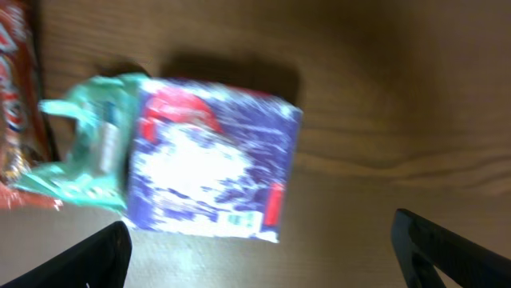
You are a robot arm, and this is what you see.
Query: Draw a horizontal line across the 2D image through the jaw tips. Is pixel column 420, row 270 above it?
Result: no
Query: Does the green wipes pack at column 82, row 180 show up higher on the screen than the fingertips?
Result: yes
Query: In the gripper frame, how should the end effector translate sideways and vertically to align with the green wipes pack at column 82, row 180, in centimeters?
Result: left by 13.2 / down by 3.7
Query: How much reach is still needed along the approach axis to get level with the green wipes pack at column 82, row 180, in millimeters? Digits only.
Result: 95
